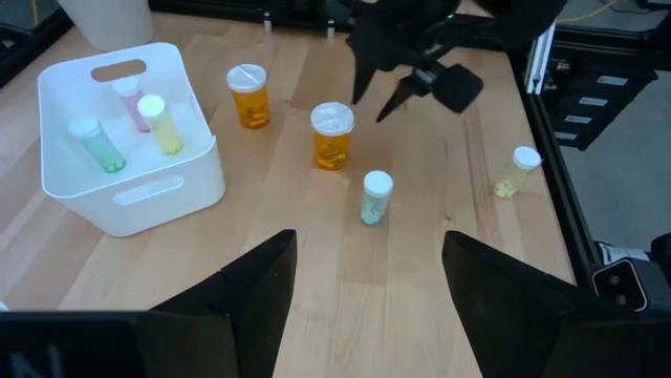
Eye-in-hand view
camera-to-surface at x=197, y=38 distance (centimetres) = 54.7
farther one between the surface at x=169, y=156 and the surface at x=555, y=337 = surface at x=169, y=156
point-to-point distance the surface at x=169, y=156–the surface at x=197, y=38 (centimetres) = 26.1
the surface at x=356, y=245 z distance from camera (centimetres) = 34.3
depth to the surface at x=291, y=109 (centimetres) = 45.8
